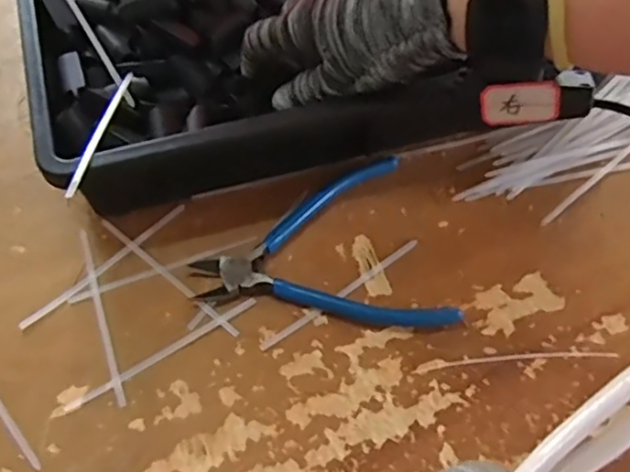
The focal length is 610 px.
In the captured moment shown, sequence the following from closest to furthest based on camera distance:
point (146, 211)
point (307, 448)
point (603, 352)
point (307, 448) → point (603, 352) → point (146, 211)

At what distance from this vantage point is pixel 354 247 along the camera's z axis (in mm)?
372

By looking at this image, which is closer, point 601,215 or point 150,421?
point 150,421

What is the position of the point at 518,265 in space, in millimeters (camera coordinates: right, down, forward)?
(122, 18, 367)

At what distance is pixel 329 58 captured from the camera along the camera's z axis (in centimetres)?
33.4

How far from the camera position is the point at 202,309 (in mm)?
345

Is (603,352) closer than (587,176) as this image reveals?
Yes

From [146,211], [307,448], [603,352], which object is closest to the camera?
[307,448]

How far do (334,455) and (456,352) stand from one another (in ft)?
0.290

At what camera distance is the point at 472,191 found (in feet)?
1.277

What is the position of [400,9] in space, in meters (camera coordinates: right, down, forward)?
(0.042, -0.110, 0.305)

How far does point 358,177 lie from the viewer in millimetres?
396

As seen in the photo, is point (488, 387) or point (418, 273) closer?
point (488, 387)

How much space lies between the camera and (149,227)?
373mm

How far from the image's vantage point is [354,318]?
343 millimetres

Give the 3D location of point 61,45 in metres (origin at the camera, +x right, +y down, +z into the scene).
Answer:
(-0.158, -0.118, 0.387)

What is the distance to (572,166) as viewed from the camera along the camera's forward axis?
409 millimetres

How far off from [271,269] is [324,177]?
0.073 m

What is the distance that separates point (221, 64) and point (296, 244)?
0.134 meters

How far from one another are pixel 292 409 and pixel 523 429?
12.0cm

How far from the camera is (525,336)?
0.344 meters

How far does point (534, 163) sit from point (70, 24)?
1.017 feet

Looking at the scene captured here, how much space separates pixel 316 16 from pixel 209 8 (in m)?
0.122
